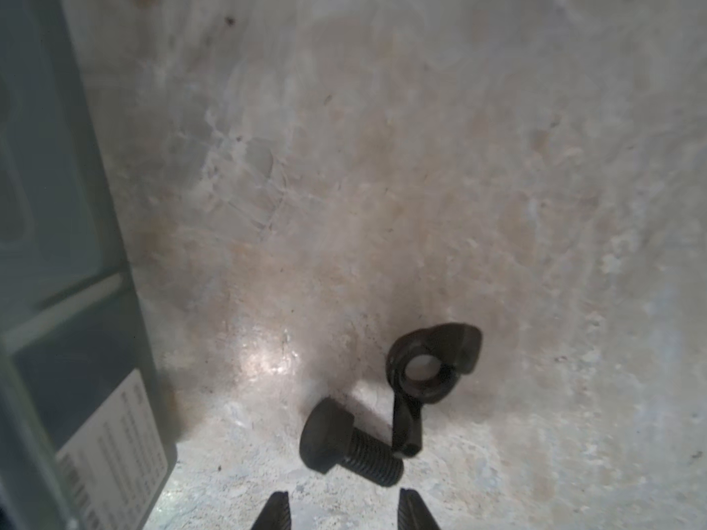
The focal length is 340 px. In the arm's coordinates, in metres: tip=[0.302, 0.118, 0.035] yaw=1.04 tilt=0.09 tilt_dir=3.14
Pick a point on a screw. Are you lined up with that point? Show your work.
Screw: pixel (347, 453)
Spot straight below the gripper: (350, 467)
Gap right in the picture ≈ 0.000 m
Gap up in the picture ≈ 0.007 m
Picture right, in the arm's axes = (cos(yaw), sin(yaw)) = (cos(1.04), sin(1.04)) = (0.506, 0.862)
Picture up, in the arm's axes = (-sin(yaw), cos(yaw)) = (-0.862, 0.506)
Move = gap right × picture right + gap up × picture up = 0.000 × (0.506, 0.862) + 0.007 × (-0.862, 0.506) = (-0.006, 0.004) m
Goal = tip + move = (0.302, 0.118) + (-0.006, 0.004) = (0.296, 0.122) m
Length of the move = √((-0.006)² + 0.004²) = 0.007 m
Lined up (within 0.02 m)? 0.007 < 0.02, so yes
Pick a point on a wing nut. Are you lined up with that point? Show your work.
Wing nut: pixel (425, 375)
Spot straight below the gripper: (350, 467)
Gap right in the picture ≈ 0.022 m
Gap up in the picture ≈ 0.027 m
Picture right, in the arm's axes = (cos(yaw), sin(yaw)) = (cos(1.04), sin(1.04)) = (0.506, 0.862)
Picture up, in the arm's axes = (-sin(yaw), cos(yaw)) = (-0.862, 0.506)
Move = gap right × picture right + gap up × picture up = 0.022 × (0.506, 0.862) + 0.027 × (-0.862, 0.506) = (-0.012, 0.033) m
Goal = tip + move = (0.302, 0.118) + (-0.012, 0.033) = (0.290, 0.151) m
Length of the move = √((-0.012)² + 0.033²) = 0.035 m
Lined up (within 0.02 m)? 0.035 ≥ 0.02, so no
